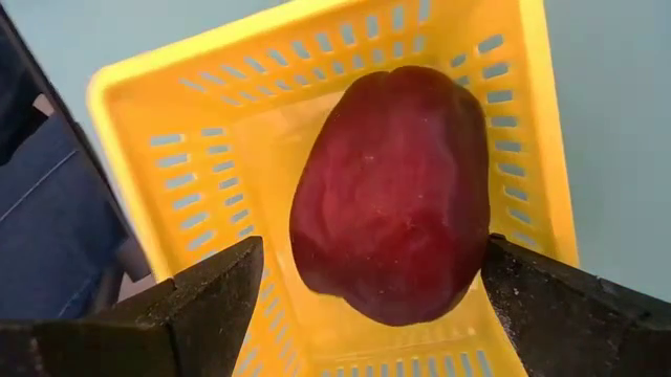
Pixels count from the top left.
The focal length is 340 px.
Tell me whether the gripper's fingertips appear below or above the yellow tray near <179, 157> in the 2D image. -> The gripper's fingertips appear below the yellow tray near <179, 157> in the 2D image.
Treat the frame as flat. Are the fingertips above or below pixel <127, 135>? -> In the frame, the fingertips are below pixel <127, 135>.
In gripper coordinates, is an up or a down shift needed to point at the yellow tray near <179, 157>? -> Shift up.
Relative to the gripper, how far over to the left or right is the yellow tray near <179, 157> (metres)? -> About 0.070 m to the left, I think.
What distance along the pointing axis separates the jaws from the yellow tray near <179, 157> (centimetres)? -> 2.9 cm from the fingertips.
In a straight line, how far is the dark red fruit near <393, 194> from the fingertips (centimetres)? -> Estimated at 2.7 cm.
